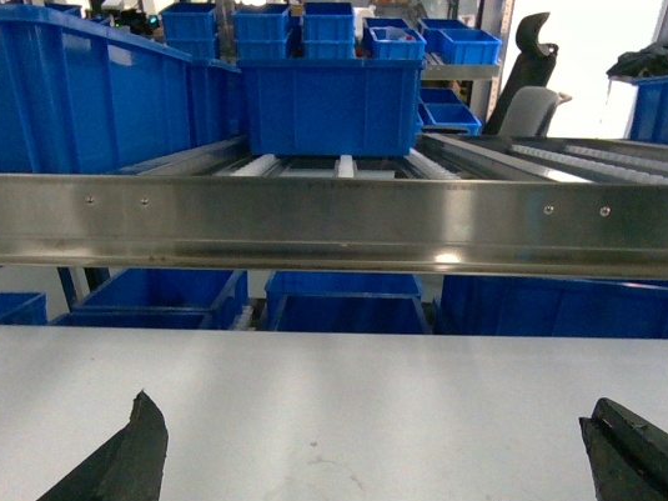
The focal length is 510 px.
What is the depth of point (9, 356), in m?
0.561
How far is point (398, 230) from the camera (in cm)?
52.8
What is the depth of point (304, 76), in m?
0.901
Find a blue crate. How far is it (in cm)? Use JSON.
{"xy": [345, 106], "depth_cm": 92.5}
